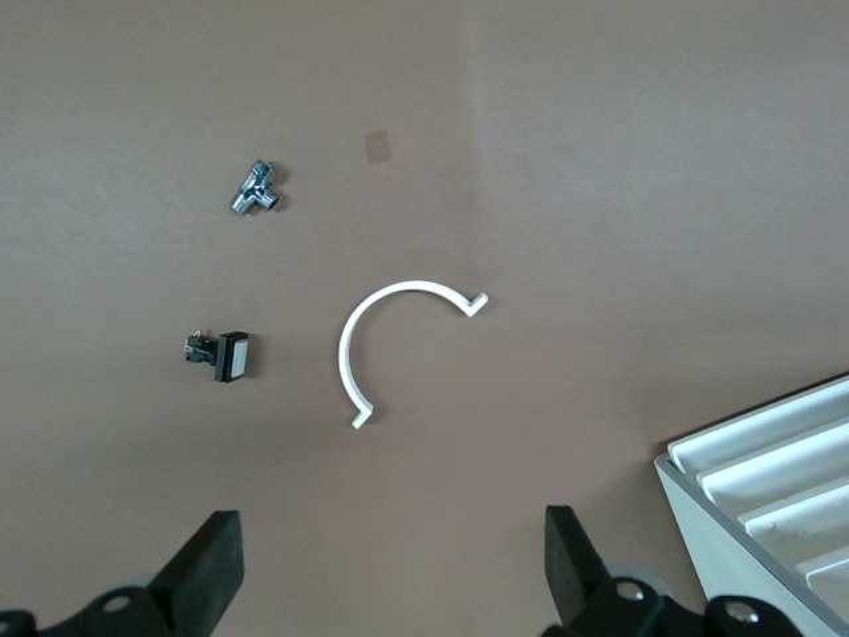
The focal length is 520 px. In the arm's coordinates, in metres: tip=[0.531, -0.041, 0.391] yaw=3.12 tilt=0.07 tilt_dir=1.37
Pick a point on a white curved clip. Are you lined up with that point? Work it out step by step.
White curved clip: at (470, 308)
Spot straight below the gripper: (423, 323)
Error right in the image: about 0.050 m
Error up in the image: about 0.017 m
Image right, in the arm's axes = (cos(yaw), sin(yaw)) = (cos(3.12), sin(3.12)) = (-1.000, 0.022)
Image up, in the arm's axes = (-sin(yaw), cos(yaw)) = (-0.022, -1.000)
Move = error right * image right + error up * image up = 0.050 * (-1.000, 0.022) + 0.017 * (-0.022, -1.000) = (-0.050, -0.016) m
Goal = tip + move = (0.531, -0.041) + (-0.050, -0.016) = (0.481, -0.057) m
Distance to move = sqrt((-0.050)^2 + (-0.016)^2) = 0.052 m
Lined up (within 0.02 m)? 0.052 >= 0.02, so no
